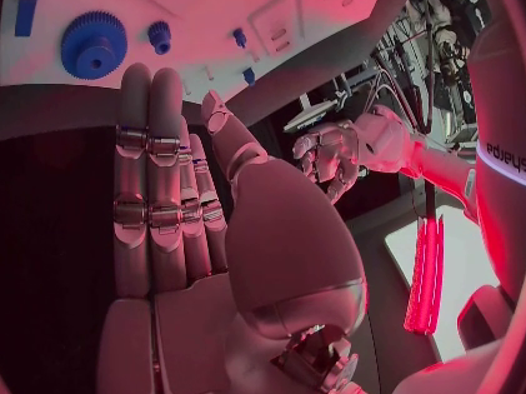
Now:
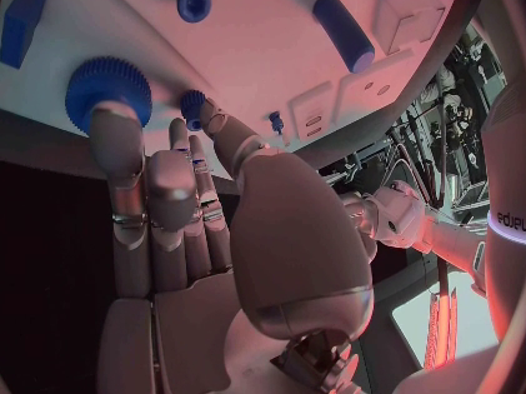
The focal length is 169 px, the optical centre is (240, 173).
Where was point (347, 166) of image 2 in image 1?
[338, 94]
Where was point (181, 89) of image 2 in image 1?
[149, 22]
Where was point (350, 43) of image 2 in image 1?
out of view
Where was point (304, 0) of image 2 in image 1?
out of view
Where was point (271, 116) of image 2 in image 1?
[234, 33]
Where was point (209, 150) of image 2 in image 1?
[184, 75]
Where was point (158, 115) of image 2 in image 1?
[134, 50]
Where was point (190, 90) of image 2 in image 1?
[157, 22]
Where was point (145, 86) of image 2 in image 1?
[120, 26]
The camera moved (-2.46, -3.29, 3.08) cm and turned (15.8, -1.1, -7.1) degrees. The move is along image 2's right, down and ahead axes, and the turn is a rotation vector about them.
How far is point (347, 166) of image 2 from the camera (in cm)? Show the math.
Same point in image 1: (338, 94)
Lens distortion: too large to triangulate
Depth by eye ~ 132.6 cm
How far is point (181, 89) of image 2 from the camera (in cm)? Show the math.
Same point in image 1: (149, 22)
Lens distortion: too large to triangulate
Depth by eye ~ 11.6 cm
